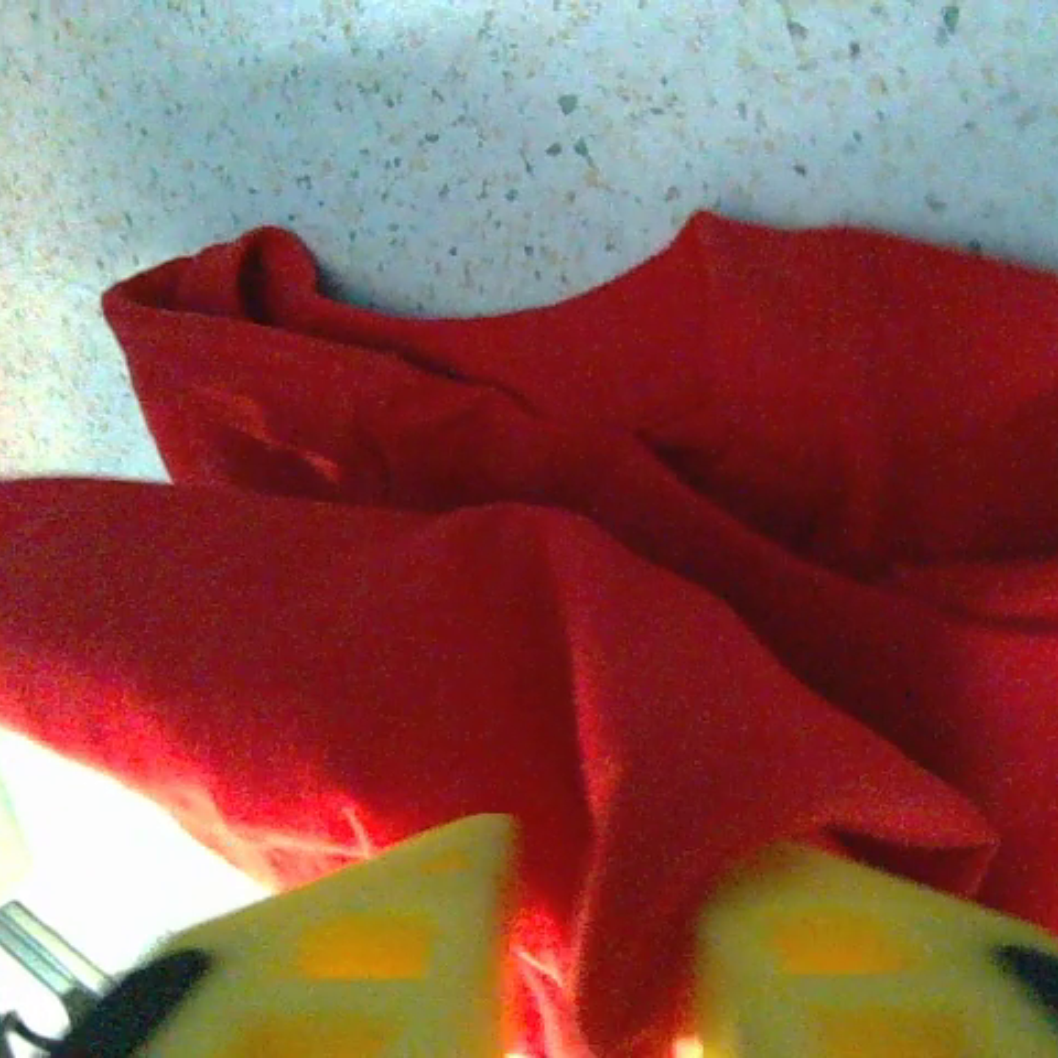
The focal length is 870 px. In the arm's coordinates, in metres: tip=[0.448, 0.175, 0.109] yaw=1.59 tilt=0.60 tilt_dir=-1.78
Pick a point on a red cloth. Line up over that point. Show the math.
Red cloth: pixel (856, 541)
Going straight down, the gripper lands at: (822, 624)
Offset right in the image ≈ 0.002 m
Offset up in the image ≈ 0.013 m
Image right, in the arm's axes = (cos(yaw), sin(yaw)) = (cos(1.59), sin(1.59)) = (-0.019, 1.000)
Image up, in the arm's axes = (-sin(yaw), cos(yaw)) = (-1.000, -0.019)
Move = offset right · image right + offset up · image up = 0.002 · (-0.019, 1.000) + 0.013 · (-1.000, -0.019) = (-0.013, 0.002) m
Target = tip + move = (0.448, 0.175) + (-0.013, 0.002) = (0.435, 0.177) m
Length of the move = √((-0.013)² + 0.002²) = 0.013 m
Lined up already (within 0.02 m)? 0.013 < 0.02, so yes
